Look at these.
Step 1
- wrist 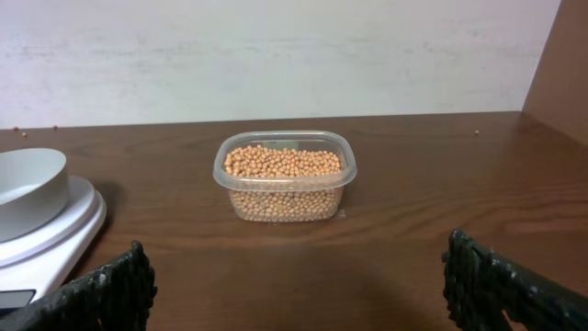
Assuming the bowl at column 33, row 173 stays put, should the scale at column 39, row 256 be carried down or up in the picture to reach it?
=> up
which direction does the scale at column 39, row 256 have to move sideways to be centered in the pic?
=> right
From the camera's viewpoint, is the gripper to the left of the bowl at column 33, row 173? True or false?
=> false
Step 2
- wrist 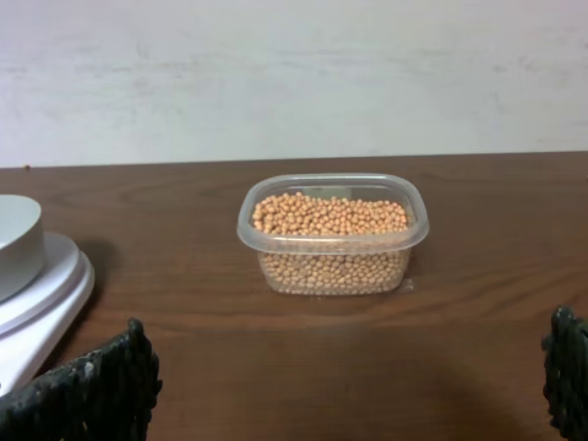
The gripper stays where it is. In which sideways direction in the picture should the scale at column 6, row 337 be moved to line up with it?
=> right
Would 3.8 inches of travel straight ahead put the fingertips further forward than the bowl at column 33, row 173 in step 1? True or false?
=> false
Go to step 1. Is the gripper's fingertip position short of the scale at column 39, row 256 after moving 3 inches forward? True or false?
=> true
